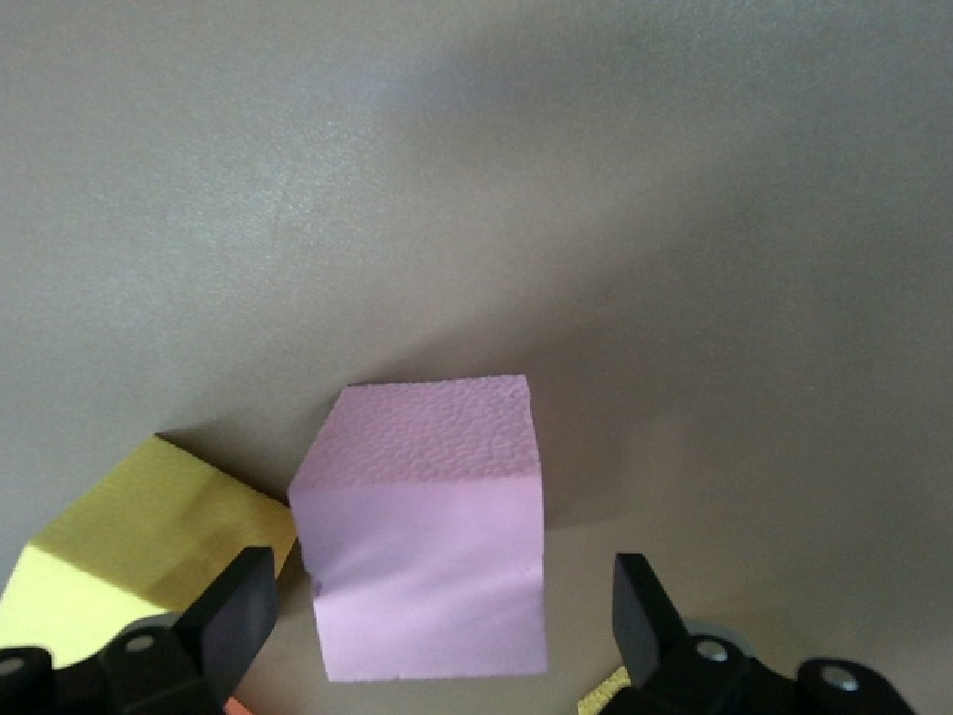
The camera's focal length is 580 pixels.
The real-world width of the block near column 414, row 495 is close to 0.058 metres.
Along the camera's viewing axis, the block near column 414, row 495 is 0.134 metres out.
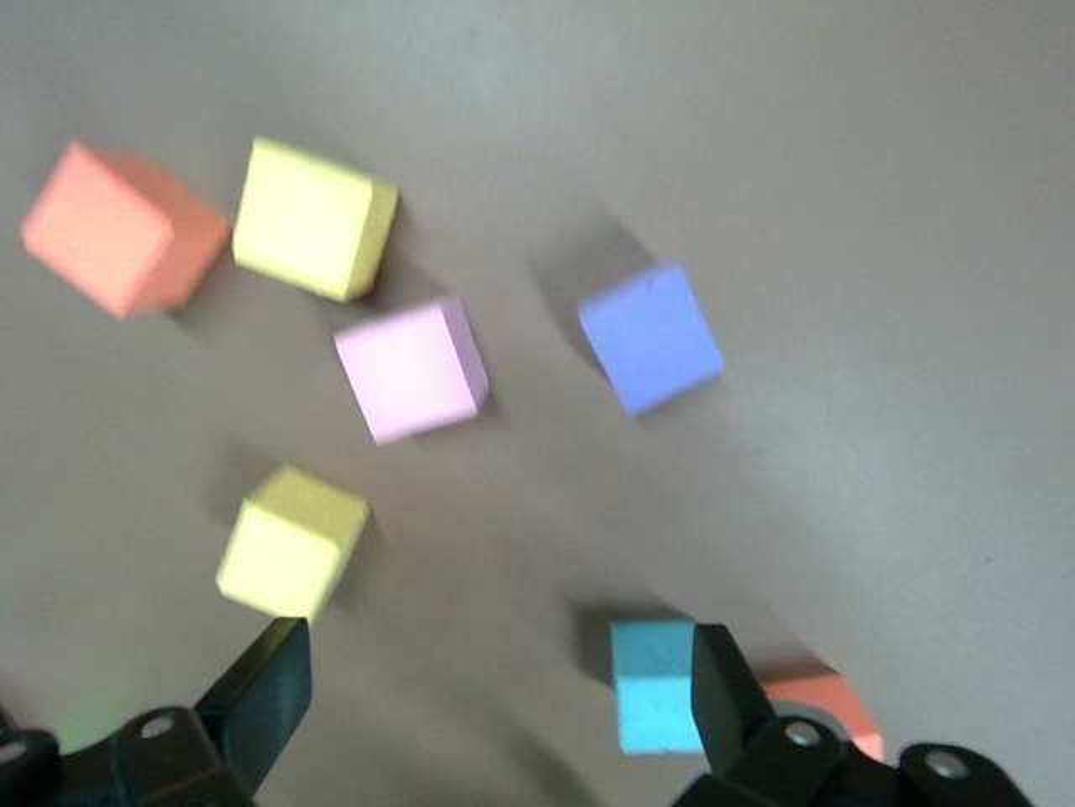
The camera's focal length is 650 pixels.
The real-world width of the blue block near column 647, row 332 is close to 0.058 metres.
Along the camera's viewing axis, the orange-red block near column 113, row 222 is 0.332 metres out.
